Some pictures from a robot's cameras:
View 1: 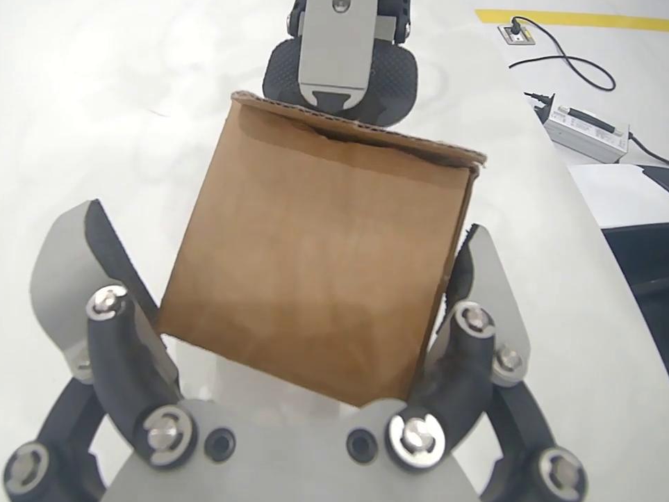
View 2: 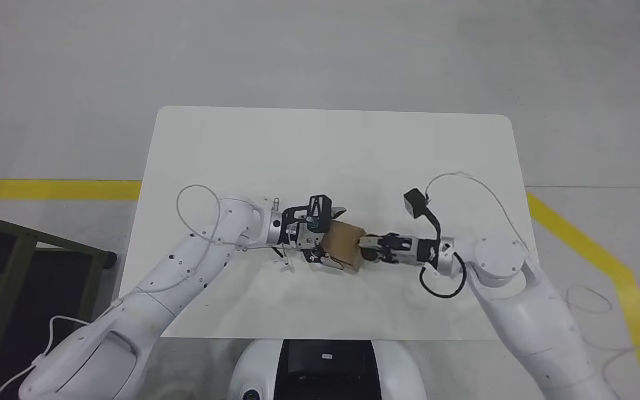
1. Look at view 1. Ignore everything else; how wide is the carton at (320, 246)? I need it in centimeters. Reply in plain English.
Around 8.4 cm, I'd say.
